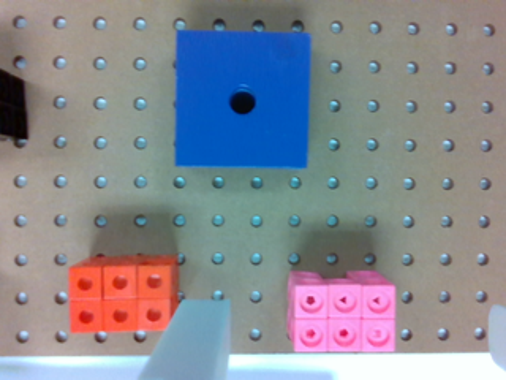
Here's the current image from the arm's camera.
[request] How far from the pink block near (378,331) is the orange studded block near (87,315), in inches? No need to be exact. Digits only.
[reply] 7
